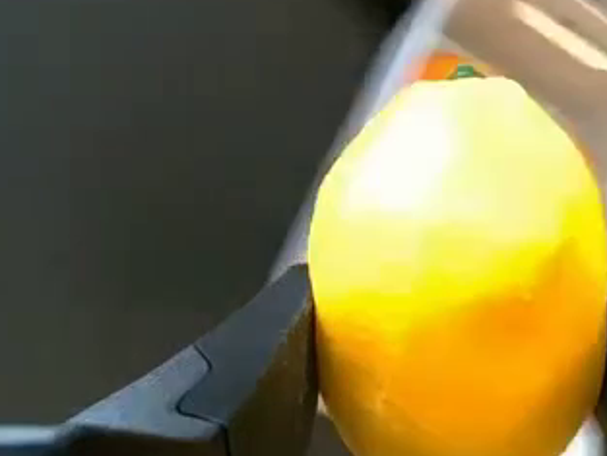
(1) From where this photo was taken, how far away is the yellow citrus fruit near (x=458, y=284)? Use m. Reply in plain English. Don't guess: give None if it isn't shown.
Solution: 0.082 m or so.
